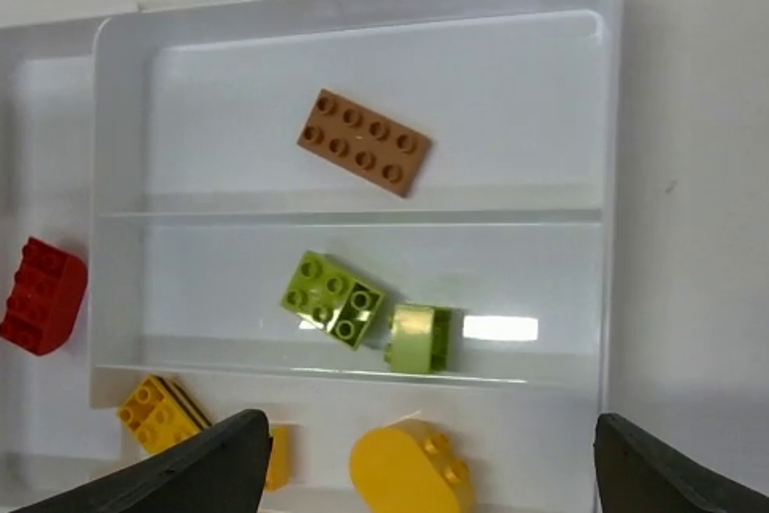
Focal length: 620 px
Question: Where's the small red plastic brick at <49, 290> relative to the claw, left or right?
A: right
B: left
Answer: B

Question: I need to center on the green brick at <332, 298>. Shift left or right?
A: right
B: left
Answer: B

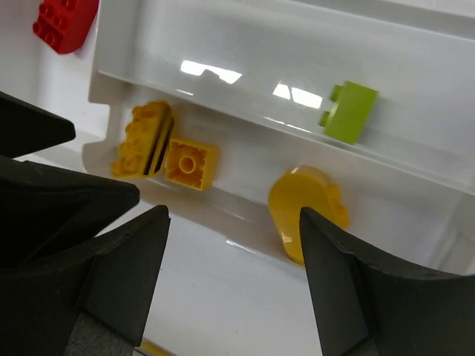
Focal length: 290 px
Question: Where's the lime green brick at <344, 122> relative to the claw, left or right?
A: left
B: right
Answer: B

Question: I need to center on the small red plastic brick at <63, 24>. Shift left or right?
A: left
B: right
Answer: A

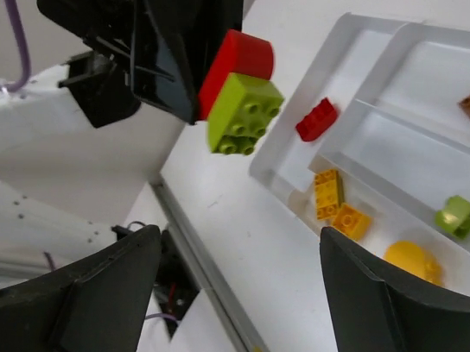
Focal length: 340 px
Question: Where's the small red plastic brick at <324, 114> relative to the claw, left or right?
A: right
B: left
Answer: A

